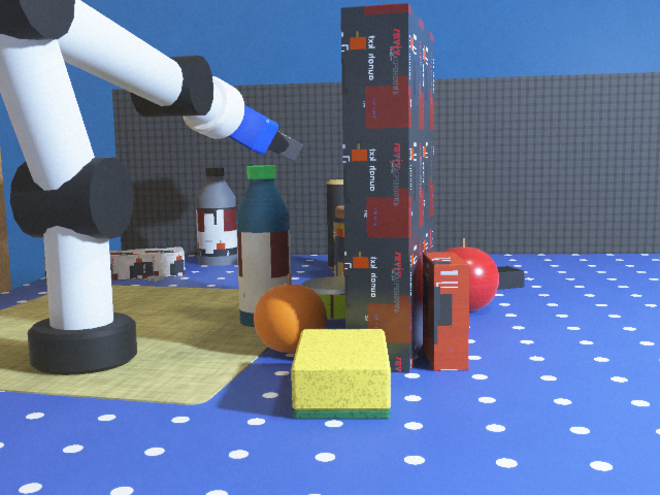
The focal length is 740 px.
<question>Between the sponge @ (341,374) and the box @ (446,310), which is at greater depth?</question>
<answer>box</answer>
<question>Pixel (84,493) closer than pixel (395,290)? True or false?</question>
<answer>true</answer>
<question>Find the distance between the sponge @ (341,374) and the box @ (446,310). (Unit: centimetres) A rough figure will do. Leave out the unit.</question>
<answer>14</answer>
